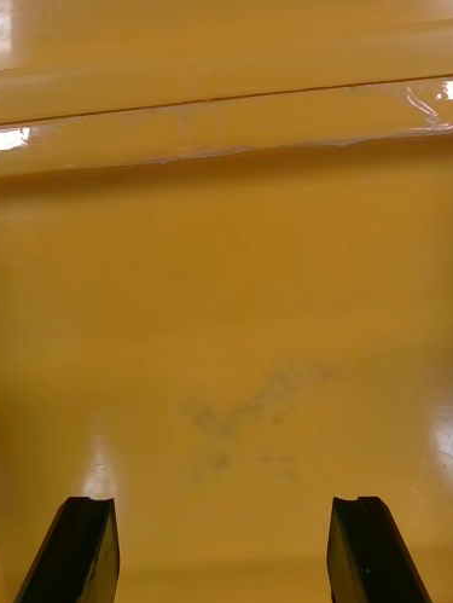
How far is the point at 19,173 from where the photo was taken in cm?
15.0

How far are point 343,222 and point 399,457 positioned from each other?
132mm

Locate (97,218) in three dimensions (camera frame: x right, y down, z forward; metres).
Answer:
(-0.059, -0.038, 0.217)

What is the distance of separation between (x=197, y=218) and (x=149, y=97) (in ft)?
0.26

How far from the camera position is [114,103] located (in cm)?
14.1

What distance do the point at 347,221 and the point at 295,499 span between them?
0.510 feet

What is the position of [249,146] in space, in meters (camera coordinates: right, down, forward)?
(0.007, -0.048, 0.145)

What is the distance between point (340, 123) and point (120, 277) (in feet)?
0.42

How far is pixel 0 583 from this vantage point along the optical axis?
0.29 meters

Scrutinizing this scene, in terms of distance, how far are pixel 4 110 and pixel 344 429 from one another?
21.2 centimetres

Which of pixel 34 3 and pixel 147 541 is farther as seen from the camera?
pixel 147 541

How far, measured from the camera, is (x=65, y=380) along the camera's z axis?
245 mm

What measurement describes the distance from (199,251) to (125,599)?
8.69 inches

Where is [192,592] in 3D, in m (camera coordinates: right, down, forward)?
(-0.020, 0.174, 0.291)

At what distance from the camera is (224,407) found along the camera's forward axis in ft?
0.82

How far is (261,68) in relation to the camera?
0.14 metres

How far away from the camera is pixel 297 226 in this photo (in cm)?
21.8

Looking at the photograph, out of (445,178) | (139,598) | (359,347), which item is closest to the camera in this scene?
(445,178)

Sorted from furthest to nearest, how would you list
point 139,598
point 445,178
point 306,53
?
point 139,598 → point 445,178 → point 306,53

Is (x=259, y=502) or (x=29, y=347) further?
(x=259, y=502)

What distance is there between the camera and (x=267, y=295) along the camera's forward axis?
0.23 metres

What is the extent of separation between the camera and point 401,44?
135 mm

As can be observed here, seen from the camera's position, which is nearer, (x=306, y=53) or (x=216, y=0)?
(x=306, y=53)
